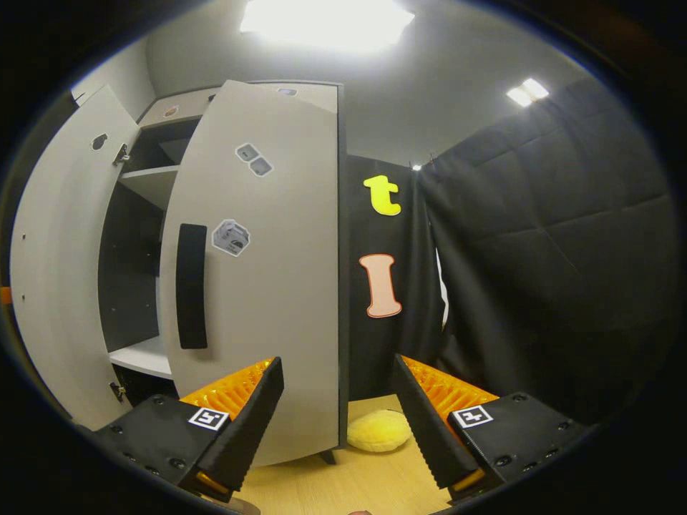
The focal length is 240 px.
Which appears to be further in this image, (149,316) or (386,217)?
(386,217)

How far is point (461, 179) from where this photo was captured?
0.89 m

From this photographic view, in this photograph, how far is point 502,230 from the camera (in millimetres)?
694

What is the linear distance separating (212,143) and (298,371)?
0.39 metres

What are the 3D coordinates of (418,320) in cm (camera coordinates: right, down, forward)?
(33.9, 31.9, 94.7)

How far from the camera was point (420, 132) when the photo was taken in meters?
1.19

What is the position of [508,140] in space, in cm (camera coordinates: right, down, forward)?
(68.2, -54.8, 63.0)

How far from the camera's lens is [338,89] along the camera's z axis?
0.41 metres

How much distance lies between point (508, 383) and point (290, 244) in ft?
3.04

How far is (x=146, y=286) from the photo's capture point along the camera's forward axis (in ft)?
1.40

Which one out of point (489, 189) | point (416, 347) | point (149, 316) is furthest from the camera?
point (416, 347)

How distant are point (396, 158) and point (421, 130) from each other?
33.6 cm

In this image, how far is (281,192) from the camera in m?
0.30

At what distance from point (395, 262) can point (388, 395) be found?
26.81 inches

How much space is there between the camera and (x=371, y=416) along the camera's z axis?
49.2cm

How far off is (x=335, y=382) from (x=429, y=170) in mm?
1172

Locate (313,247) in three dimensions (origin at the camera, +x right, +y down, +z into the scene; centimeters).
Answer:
(-4.3, -1.6, 32.8)

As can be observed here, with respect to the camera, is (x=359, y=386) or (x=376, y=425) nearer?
(x=376, y=425)

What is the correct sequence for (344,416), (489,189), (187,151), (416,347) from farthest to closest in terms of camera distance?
(416,347)
(489,189)
(344,416)
(187,151)

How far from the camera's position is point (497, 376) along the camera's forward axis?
0.61 metres

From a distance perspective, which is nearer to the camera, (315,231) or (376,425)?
(315,231)

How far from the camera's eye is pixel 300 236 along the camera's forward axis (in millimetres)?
316

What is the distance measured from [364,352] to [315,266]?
67.0cm
